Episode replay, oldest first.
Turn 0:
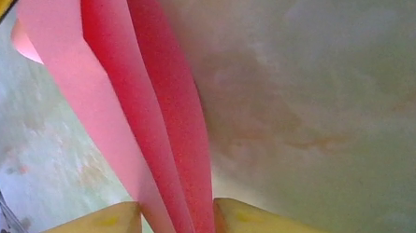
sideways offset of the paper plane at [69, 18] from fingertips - left by 33 mm
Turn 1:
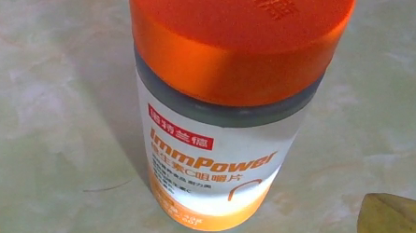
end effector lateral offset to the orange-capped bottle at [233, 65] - right by 11 mm
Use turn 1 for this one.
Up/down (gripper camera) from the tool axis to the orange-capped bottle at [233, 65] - up
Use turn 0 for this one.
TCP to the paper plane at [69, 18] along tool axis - 41 mm
